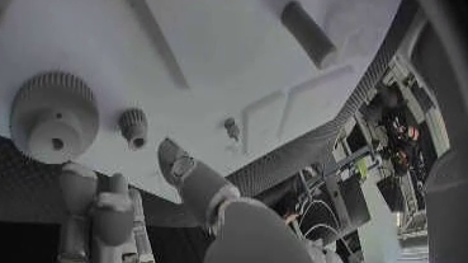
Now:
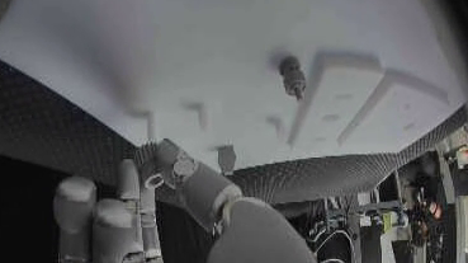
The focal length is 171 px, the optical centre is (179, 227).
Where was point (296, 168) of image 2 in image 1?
[258, 164]
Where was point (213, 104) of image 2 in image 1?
[192, 154]
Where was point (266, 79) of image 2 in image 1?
[219, 132]
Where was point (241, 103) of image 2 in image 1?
[207, 148]
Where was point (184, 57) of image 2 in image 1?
[174, 140]
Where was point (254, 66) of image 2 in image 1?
[210, 130]
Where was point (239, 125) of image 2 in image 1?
[209, 158]
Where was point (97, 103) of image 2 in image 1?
[126, 174]
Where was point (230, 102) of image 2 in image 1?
[201, 150]
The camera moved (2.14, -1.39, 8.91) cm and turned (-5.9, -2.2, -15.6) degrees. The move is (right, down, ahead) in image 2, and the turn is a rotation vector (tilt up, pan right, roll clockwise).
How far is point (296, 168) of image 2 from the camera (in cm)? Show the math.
In image 1: (258, 164)
Lens distortion: too large to triangulate
Estimated depth ≈ 24.6 cm
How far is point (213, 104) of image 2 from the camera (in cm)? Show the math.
In image 1: (192, 154)
Lens distortion: too large to triangulate
Estimated depth ≈ 11.7 cm
